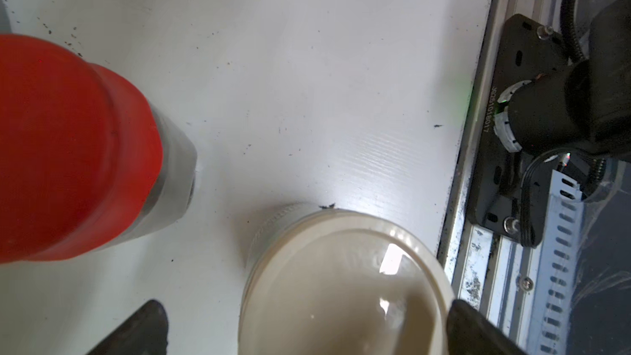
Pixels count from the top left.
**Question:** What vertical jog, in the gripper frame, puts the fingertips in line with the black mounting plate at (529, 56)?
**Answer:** Up by 0.044 m.

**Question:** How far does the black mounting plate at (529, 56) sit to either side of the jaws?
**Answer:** Right by 0.210 m.

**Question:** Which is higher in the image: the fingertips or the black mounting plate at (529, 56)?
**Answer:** The black mounting plate at (529, 56).

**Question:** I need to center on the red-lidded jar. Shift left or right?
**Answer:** Left.

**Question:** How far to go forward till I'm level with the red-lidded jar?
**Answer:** ~0.009 m.

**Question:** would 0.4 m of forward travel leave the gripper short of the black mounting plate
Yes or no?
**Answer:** No.

